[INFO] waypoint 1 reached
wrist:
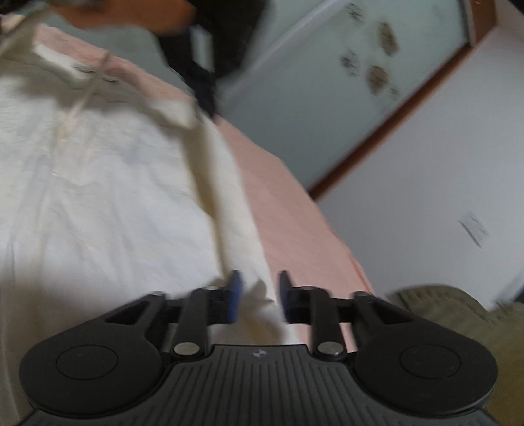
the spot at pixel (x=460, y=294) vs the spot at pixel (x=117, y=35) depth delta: 0.37 m
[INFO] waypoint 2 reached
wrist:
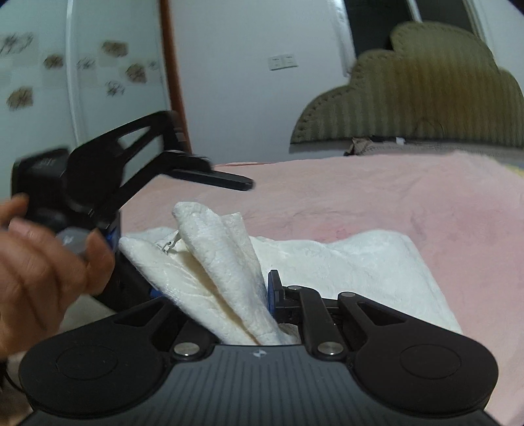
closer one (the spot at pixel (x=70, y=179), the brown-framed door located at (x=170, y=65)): the spot at pixel (x=70, y=179)
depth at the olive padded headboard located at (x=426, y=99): 1.01 m
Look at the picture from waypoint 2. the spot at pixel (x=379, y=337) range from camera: 0.06 m
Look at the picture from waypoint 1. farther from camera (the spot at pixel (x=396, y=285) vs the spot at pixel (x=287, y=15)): the spot at pixel (x=396, y=285)
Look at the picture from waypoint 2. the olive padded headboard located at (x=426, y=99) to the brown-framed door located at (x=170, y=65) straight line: 1.64 m
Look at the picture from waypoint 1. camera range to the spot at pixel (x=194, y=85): 0.20 m
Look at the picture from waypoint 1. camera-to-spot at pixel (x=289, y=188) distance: 0.46 m
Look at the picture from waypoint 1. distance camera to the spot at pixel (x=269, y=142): 1.04 m
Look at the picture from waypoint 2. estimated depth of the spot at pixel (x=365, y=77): 1.10 m
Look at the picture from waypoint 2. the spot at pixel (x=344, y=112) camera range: 1.22 m
